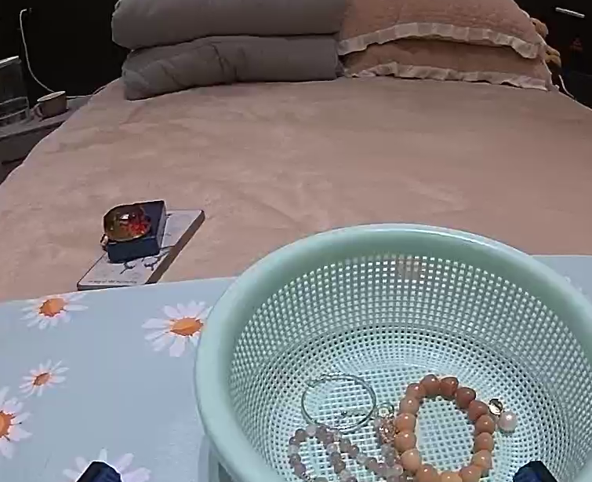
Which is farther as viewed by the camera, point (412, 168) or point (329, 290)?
point (412, 168)

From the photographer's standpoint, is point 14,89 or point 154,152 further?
point 14,89

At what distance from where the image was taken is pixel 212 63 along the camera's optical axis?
125.3cm

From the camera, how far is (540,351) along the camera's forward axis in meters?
0.25

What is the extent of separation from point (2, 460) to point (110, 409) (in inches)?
3.18

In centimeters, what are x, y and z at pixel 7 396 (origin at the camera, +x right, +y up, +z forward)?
(-20.8, -10.0, 28.7)

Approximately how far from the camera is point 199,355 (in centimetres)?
21.1

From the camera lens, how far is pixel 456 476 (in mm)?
216

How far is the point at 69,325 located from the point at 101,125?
73.2 cm

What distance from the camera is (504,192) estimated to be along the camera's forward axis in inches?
21.93

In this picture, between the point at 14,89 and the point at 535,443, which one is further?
the point at 14,89

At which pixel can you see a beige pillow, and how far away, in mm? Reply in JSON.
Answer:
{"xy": [441, 28], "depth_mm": 1313}

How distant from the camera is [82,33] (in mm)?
1529

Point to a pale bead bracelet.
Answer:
[354,476]

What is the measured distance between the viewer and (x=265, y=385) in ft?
0.87

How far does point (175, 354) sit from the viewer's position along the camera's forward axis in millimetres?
325

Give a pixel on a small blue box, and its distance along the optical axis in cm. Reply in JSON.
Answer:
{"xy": [136, 249], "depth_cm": 44.6}

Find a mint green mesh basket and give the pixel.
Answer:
[236, 323]

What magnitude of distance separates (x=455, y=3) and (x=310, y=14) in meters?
0.45

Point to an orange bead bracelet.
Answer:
[444, 440]

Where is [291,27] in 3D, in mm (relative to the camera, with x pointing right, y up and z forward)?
(-17, 602, 1267)

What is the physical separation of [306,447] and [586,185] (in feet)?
1.91
